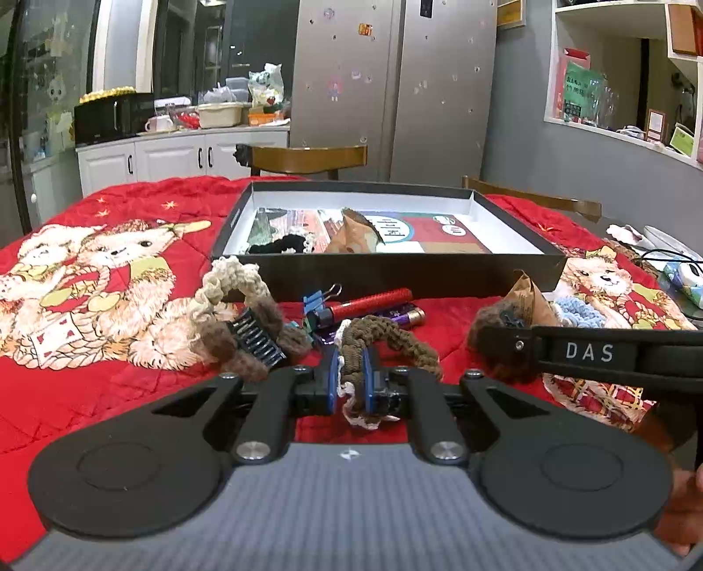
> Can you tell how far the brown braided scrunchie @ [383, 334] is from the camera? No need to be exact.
17 cm.
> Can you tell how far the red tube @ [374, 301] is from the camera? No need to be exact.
23 cm.
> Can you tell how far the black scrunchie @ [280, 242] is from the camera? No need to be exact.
30 cm.
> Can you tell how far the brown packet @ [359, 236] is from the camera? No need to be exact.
28 cm.
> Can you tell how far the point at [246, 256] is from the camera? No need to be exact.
23 cm.
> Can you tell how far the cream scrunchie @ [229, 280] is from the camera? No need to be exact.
19 cm.
